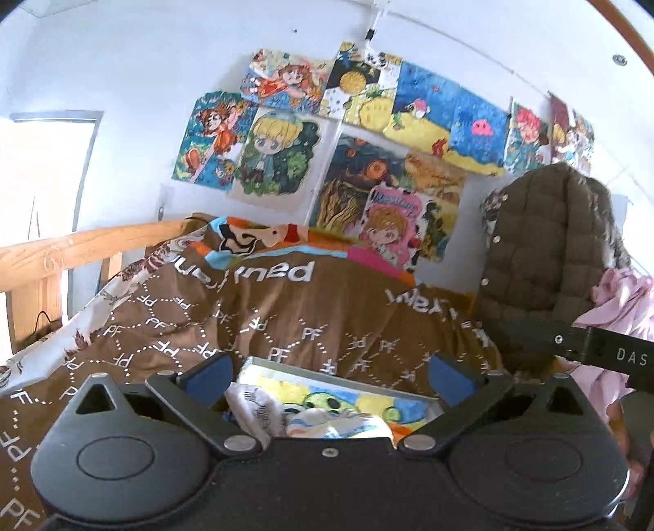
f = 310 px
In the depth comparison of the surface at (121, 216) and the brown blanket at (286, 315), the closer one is the brown blanket at (286, 315).
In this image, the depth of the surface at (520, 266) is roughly 0.794 meters.
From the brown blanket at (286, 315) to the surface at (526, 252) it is 0.715 meters.
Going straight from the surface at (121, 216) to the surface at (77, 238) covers 0.831 meters.
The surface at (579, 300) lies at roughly 0.604 meters from the camera.
